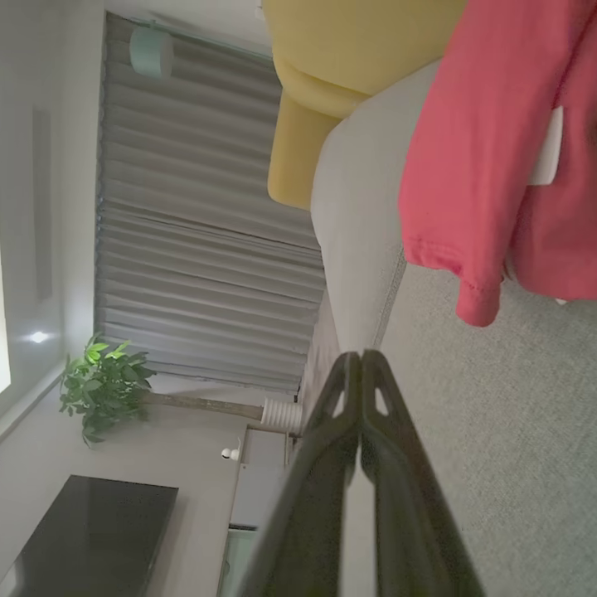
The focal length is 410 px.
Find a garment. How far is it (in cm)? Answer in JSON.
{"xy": [513, 166], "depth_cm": 14.7}
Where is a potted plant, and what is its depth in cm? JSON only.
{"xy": [104, 385], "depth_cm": 309.6}
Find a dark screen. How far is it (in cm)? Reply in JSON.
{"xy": [90, 540], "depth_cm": 236.4}
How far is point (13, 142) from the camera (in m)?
2.645
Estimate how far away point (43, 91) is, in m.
2.809
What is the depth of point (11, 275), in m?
2.919
